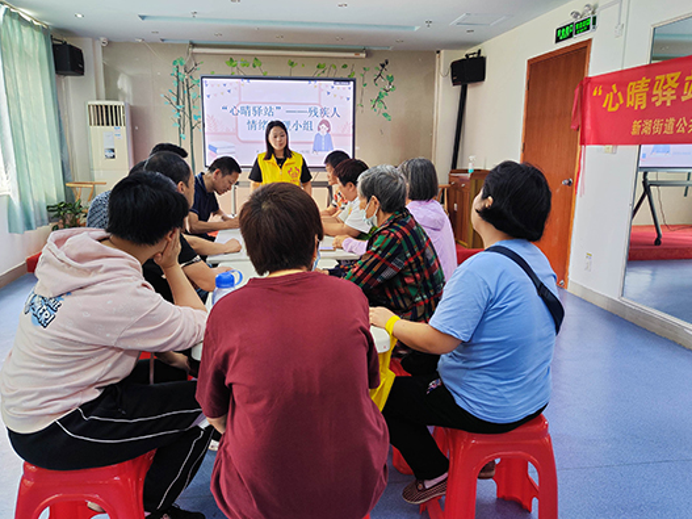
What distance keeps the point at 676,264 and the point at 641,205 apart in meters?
1.13

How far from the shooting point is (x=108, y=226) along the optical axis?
4.34 feet

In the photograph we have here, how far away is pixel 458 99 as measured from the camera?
7007mm

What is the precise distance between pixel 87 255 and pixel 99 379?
31 centimetres

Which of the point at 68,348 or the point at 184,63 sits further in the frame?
the point at 184,63

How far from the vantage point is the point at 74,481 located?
1227 mm

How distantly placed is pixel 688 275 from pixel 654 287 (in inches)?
24.9

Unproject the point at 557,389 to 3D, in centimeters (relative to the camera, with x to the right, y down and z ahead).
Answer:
(112, 69, 269)

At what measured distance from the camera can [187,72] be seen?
657cm

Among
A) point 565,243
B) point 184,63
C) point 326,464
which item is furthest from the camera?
point 184,63

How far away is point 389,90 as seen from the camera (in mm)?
7037

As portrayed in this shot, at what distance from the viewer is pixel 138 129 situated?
663cm

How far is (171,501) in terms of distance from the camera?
1410 millimetres

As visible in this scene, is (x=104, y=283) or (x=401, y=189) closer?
(x=104, y=283)

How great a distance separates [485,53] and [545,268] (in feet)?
19.1

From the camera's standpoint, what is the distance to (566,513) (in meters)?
1.76

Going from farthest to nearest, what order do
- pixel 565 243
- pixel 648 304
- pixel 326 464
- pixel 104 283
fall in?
pixel 565 243, pixel 648 304, pixel 104 283, pixel 326 464

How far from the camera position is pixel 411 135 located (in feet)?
23.7

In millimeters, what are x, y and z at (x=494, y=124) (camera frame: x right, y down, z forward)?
(1786, -1632, 6127)

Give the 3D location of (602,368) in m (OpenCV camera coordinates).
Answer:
(1.49, 0.64, 2.97)

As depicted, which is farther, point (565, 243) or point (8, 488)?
point (565, 243)

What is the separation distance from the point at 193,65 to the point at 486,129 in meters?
3.88

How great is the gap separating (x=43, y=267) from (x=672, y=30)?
13.2 feet
